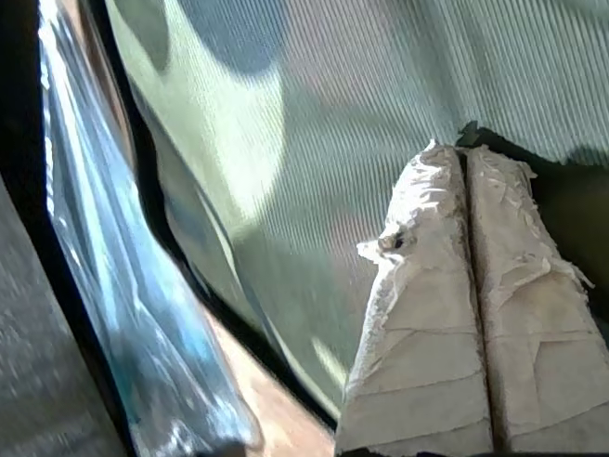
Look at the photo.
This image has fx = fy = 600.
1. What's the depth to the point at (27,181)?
26.2 in
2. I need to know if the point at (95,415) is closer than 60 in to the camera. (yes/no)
Yes
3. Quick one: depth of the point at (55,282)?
27.7 in
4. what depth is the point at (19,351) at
27.1 in
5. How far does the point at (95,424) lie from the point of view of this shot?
29.9 in
